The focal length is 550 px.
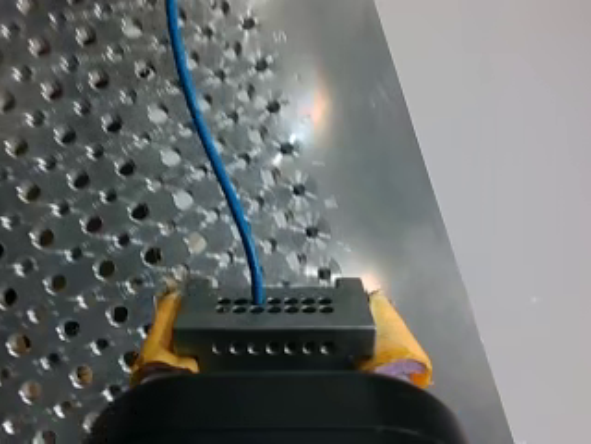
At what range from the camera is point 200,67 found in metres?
0.248

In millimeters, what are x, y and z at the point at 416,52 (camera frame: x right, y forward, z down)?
(58, 277, -82)

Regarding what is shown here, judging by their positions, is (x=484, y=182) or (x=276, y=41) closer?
(x=276, y=41)

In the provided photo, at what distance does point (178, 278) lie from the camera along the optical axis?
23.5cm

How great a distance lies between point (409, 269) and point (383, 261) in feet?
0.042

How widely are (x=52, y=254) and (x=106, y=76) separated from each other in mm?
80

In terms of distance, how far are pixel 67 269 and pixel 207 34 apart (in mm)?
120

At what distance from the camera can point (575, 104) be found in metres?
0.294

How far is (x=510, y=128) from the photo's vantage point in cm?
28.5

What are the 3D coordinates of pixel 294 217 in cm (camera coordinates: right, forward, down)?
(0.0, 24.9, -0.2)

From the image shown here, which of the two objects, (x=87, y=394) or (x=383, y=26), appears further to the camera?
(x=383, y=26)

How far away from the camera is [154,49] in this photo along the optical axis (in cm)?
24.5

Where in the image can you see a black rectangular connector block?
(274, 319)

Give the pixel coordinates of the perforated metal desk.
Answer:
[10, 185]

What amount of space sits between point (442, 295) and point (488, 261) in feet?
0.111

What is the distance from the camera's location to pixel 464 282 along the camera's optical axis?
0.889 feet

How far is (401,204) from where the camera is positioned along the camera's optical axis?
26.0 centimetres

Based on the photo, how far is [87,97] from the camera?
0.237 metres

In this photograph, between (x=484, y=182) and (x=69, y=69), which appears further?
(x=484, y=182)
